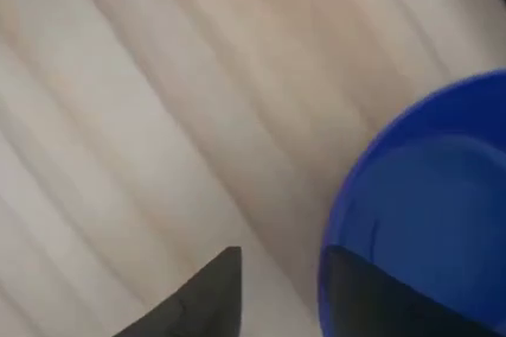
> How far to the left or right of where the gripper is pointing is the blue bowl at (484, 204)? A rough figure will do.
8 centimeters to the right
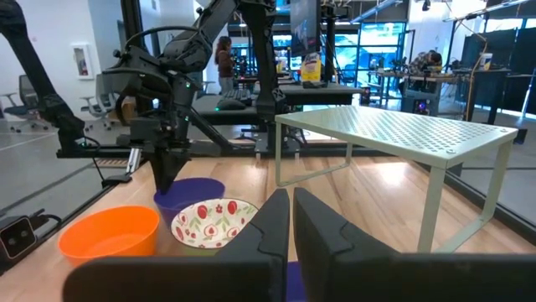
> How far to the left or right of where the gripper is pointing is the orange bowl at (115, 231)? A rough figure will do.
23 centimeters to the left
